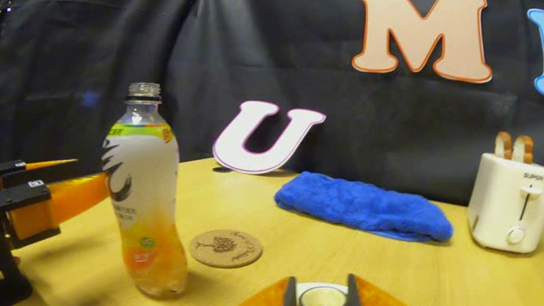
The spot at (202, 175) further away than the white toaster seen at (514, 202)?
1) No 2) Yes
2
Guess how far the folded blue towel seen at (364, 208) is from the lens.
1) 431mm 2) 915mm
1
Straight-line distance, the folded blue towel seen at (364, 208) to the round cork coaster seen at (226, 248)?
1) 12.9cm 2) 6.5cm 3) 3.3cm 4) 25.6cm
4
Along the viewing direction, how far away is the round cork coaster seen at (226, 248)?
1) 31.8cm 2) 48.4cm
1
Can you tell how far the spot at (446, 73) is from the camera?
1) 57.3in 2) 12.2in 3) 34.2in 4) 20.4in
4
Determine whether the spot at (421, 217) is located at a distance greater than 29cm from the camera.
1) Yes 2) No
1
